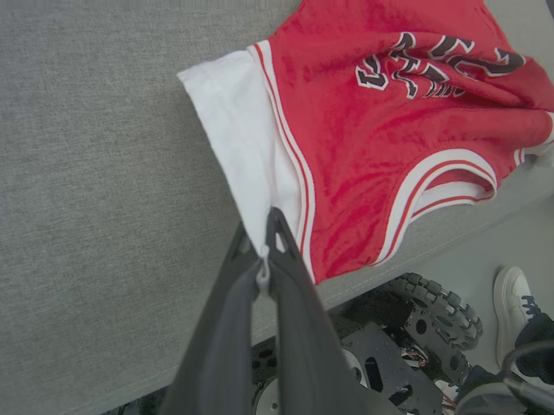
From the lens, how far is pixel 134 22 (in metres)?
0.154

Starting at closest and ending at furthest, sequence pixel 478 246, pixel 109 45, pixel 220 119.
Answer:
pixel 220 119
pixel 109 45
pixel 478 246

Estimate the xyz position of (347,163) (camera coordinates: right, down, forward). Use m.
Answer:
(0.052, -0.033, 0.214)

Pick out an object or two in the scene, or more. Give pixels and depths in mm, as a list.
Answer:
- garment (375, 143): 230 mm

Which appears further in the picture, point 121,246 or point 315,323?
point 121,246

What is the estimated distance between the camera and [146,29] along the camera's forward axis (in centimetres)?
15.7

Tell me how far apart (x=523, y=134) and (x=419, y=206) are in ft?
0.411

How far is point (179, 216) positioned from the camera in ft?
0.543

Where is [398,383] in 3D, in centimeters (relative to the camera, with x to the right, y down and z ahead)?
(20.3, 29.5, 48.9)

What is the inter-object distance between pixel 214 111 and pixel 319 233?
0.115m

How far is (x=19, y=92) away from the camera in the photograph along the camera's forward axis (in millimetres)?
129

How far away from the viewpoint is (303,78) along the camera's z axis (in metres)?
0.195

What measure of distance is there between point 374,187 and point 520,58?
0.189 m

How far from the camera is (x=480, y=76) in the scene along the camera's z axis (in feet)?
0.850

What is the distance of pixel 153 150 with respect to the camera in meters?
0.158

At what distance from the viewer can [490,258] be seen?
2.881ft

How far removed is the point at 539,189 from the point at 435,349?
0.984 feet

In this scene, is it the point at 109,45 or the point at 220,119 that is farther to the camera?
the point at 109,45
